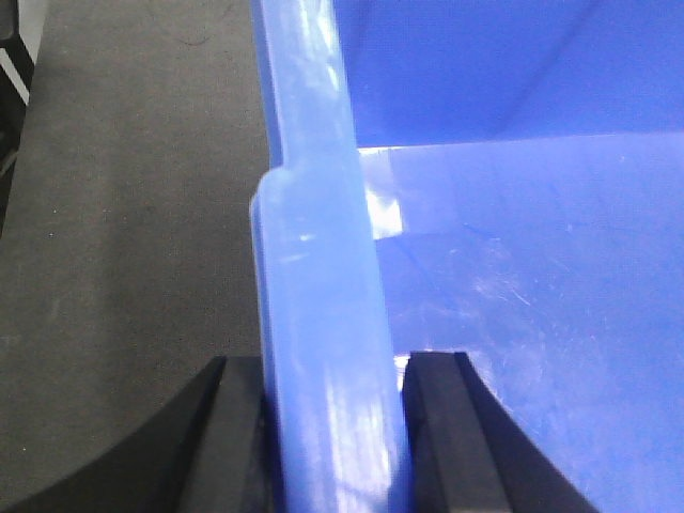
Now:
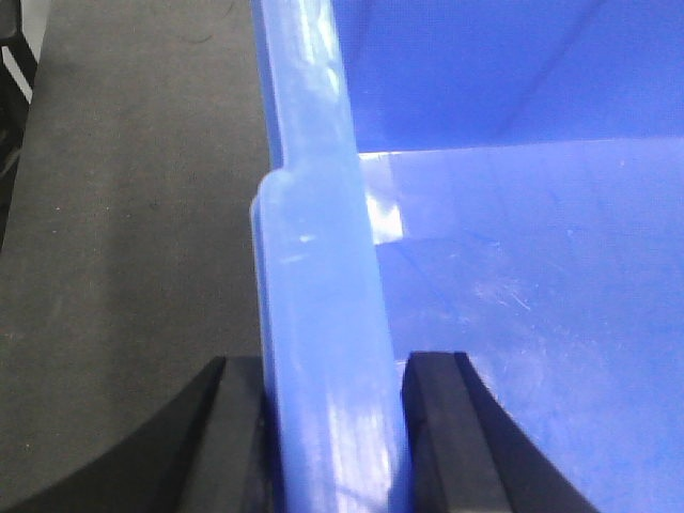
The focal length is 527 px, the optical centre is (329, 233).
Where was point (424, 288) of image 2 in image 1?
[425, 282]
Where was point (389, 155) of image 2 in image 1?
[389, 150]
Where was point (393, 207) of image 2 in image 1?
[393, 202]
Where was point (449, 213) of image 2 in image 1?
[449, 208]
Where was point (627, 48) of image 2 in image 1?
[626, 41]
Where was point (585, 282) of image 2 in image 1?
[584, 276]
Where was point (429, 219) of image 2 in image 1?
[428, 214]
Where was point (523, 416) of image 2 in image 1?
[524, 409]
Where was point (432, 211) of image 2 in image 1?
[432, 206]
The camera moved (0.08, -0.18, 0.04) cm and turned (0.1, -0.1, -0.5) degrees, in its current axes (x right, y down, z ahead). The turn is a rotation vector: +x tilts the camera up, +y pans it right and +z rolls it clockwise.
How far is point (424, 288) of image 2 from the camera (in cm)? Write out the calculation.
Match in image 1: (425, 282)
Lens distortion: small
With the camera's turn undone = (425, 282) rotated by (-0.1, 0.1, 0.5) degrees = (426, 284)
Disparity in y = 284 - 288 = -4 px, too small to triangulate
Depth by eye ≈ 29.0 cm
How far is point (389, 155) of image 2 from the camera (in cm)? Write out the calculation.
Match in image 1: (389, 150)
Lens distortion: small
With the camera's turn undone = (389, 150) rotated by (-0.1, 0.1, 0.5) degrees = (391, 151)
Disparity in y = 151 - 155 = -4 px, too small to triangulate
Depth by eye ≈ 32.5 cm
